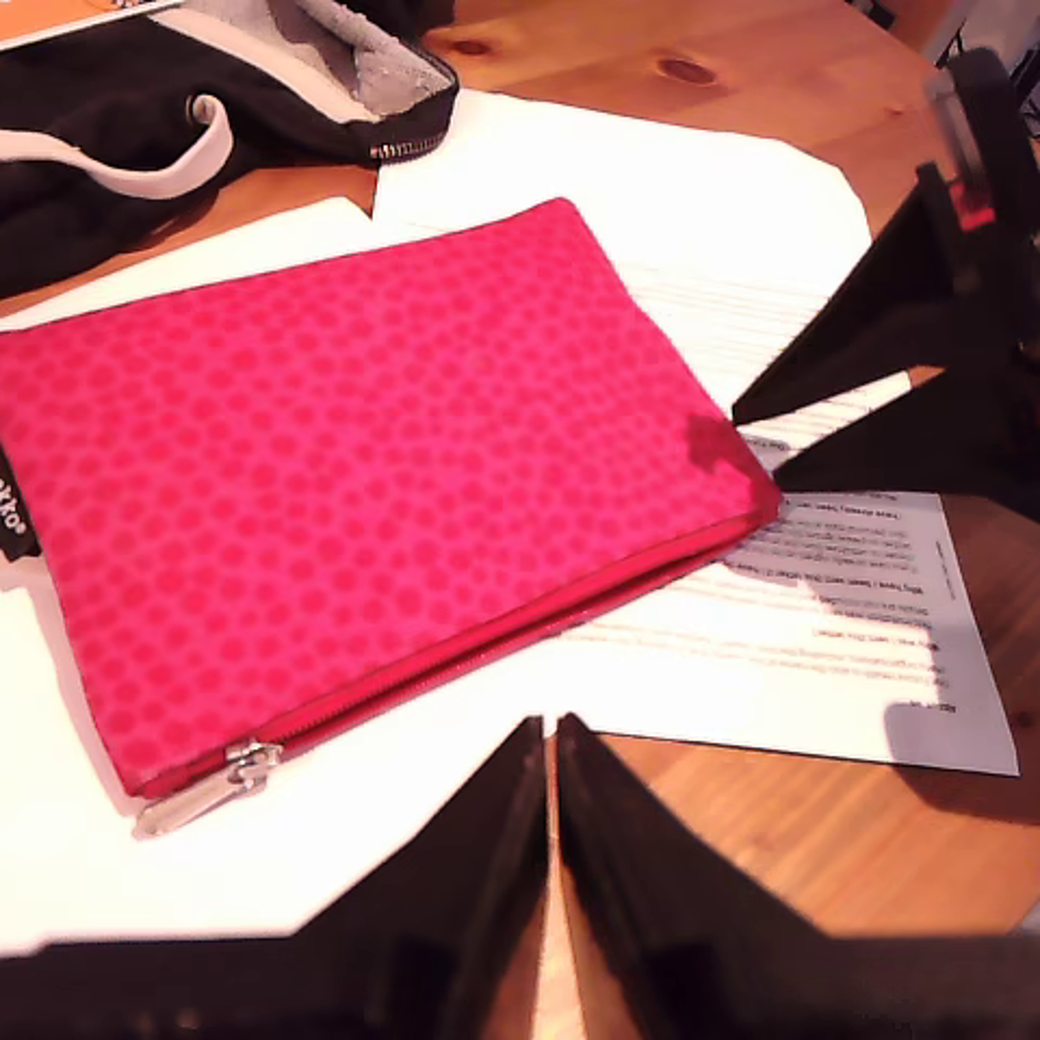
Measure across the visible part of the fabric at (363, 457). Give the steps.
Real size: about 19.0 cm
Edges: (53, 573), (668, 344)
Size in the image = sqrt((668 - 53)^2 + (573 - 344)^2) = 656 px
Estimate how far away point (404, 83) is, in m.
0.395
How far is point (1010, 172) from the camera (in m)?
0.234
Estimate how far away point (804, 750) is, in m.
0.277
